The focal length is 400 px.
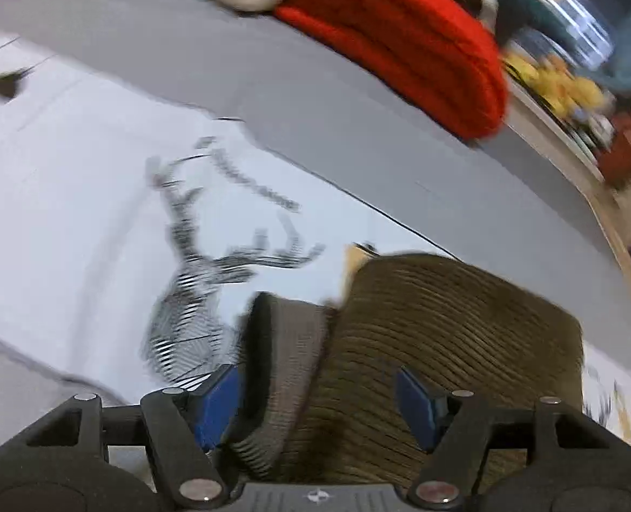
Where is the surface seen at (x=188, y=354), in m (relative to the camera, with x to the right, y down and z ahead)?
(-0.091, 0.069, 0.272)

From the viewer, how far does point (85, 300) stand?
0.828 ft

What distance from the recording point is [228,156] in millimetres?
422

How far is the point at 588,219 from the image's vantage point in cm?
127.4

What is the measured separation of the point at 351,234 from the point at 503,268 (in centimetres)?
30.5

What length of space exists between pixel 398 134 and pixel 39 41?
1.980 ft

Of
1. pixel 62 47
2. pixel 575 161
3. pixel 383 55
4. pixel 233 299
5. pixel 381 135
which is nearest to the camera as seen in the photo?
pixel 233 299

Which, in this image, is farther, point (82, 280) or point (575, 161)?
point (575, 161)

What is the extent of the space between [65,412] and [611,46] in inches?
97.93

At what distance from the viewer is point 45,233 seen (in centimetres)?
26.2

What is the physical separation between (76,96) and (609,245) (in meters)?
1.648

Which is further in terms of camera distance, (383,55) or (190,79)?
(383,55)

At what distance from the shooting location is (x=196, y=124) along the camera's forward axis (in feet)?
1.407

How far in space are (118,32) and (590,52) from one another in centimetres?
230.3

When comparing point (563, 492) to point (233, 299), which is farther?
point (233, 299)

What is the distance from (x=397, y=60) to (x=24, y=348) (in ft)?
2.715

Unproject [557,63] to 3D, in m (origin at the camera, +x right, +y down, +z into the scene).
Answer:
(1.119, -0.917, 1.491)

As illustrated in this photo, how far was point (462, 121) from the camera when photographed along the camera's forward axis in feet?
2.749

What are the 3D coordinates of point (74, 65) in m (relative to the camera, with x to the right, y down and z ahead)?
(-0.293, -0.236, 0.389)

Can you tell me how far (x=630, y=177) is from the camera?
136.4 cm

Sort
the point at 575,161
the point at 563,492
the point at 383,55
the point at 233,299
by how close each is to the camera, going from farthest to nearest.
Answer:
the point at 575,161 > the point at 383,55 > the point at 233,299 > the point at 563,492

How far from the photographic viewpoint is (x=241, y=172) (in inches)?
16.47

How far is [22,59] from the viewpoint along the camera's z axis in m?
0.351
